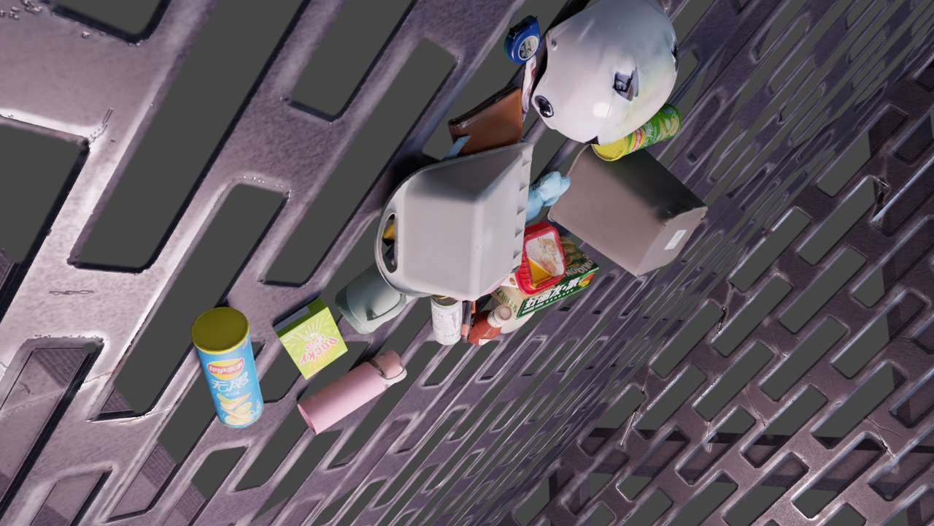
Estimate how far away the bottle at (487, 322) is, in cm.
134.7
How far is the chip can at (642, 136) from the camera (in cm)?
124.9
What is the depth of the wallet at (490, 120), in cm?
98.4
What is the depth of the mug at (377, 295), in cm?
102.6
